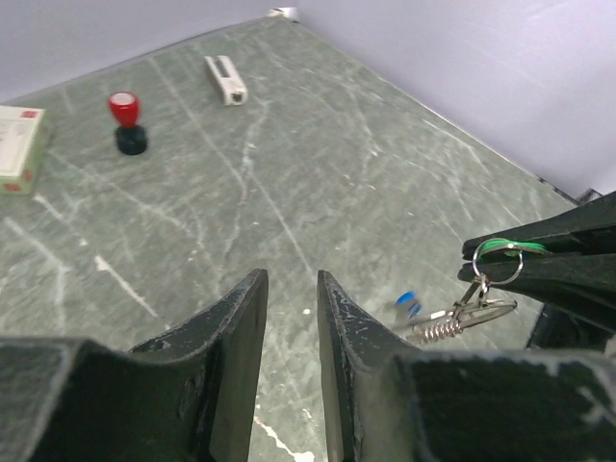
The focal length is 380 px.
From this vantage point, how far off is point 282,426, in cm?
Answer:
35.1cm
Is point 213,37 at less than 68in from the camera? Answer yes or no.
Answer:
yes
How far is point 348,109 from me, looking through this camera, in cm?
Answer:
65.6cm
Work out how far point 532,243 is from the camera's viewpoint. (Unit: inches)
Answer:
5.5in
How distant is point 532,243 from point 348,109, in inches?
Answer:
22.1in
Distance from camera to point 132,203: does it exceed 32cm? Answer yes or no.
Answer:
yes
